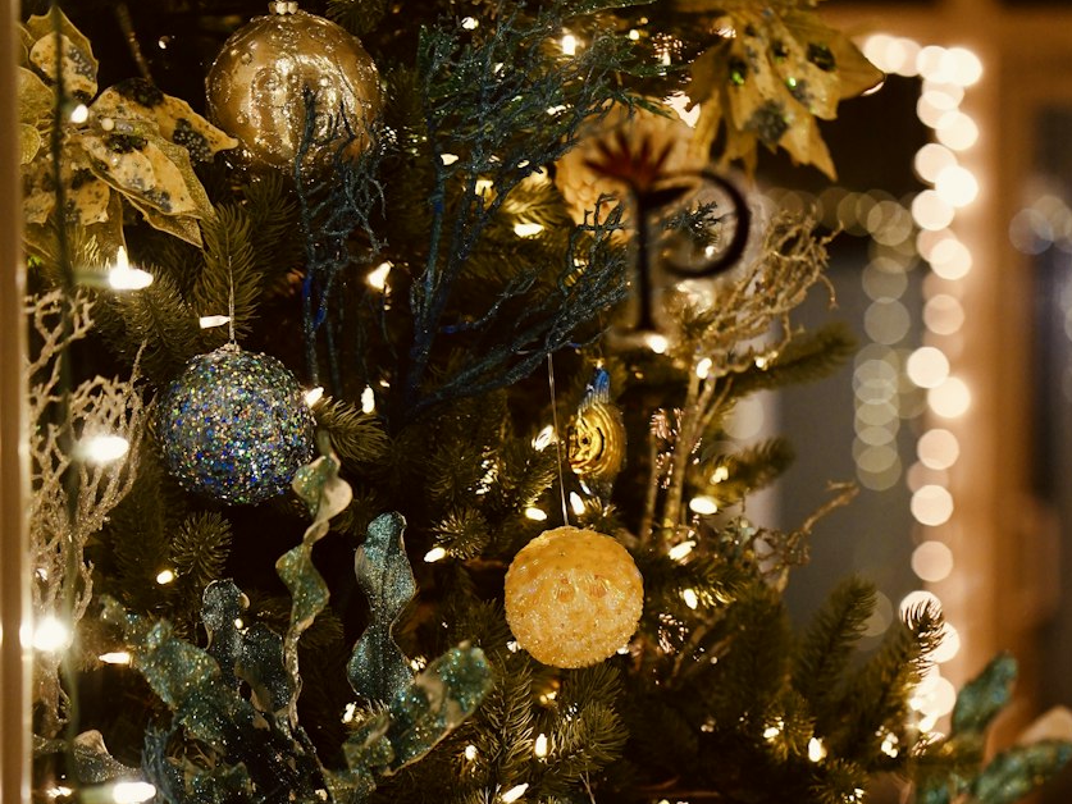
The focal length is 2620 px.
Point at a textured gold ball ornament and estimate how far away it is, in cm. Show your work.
Position in the image: (288, 85)
Opposite edges: (210, 69), (379, 109)
Size in pixels = √((379 − 210)² + (109 − 69)²) = 174 px
Actual size ≈ 9.5 cm
Depth = focal length × actual size / size in pixels = 2620 × 9.5 / 174 = 143.0 cm
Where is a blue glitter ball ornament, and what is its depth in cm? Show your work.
Position in the image: (235, 426)
Opposite edges: (196, 355), (273, 496)
Size in pixels = √((273 − 196)² + (496 − 355)²) = 161 px
Actual size ≈ 8.6 cm
Depth = focal length × actual size / size in pixels = 2620 × 8.6 / 161 = 140.0 cm
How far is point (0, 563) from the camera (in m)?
1.177
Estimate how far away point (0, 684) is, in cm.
117.4
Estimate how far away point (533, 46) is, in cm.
145.9
